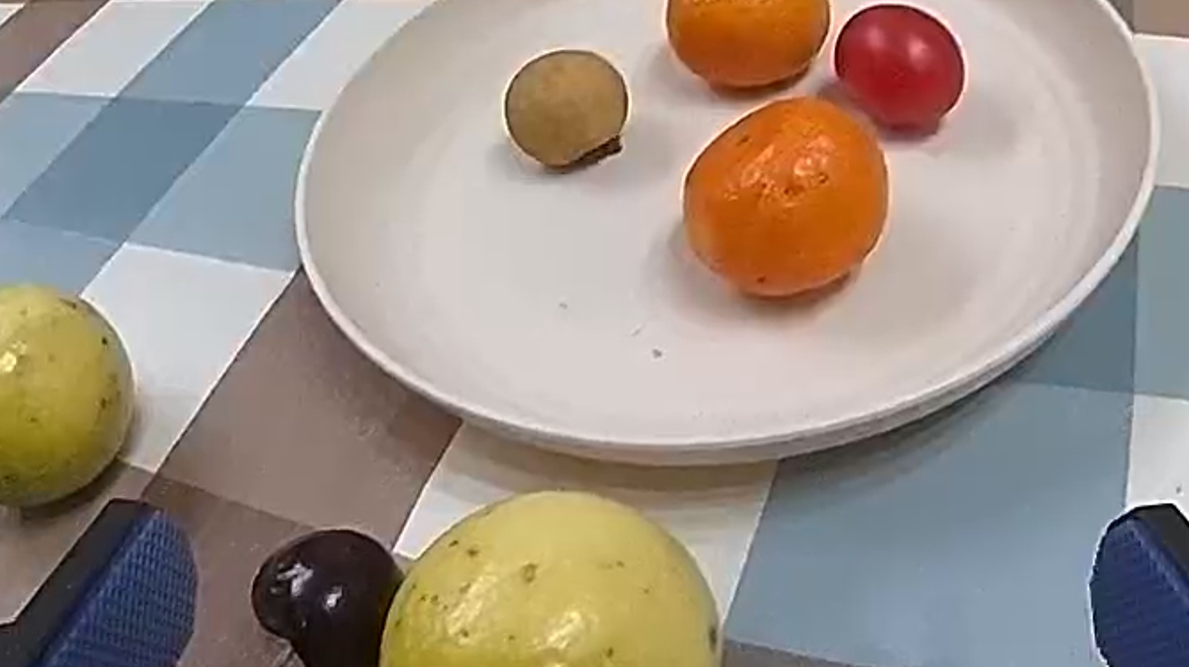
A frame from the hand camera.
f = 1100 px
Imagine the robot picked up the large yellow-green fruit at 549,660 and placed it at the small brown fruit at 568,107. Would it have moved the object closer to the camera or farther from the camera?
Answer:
Farther.
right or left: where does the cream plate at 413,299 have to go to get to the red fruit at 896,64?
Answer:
Right.
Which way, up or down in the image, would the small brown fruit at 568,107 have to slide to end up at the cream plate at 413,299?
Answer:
Down.
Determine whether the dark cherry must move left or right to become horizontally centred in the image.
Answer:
Right.
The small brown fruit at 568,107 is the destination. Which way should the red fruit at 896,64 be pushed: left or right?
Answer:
Left.
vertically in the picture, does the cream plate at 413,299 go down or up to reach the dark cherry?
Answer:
Down.
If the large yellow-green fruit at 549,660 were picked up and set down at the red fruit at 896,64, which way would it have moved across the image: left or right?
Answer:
Right.
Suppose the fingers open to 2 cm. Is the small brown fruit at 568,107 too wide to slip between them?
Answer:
Yes.
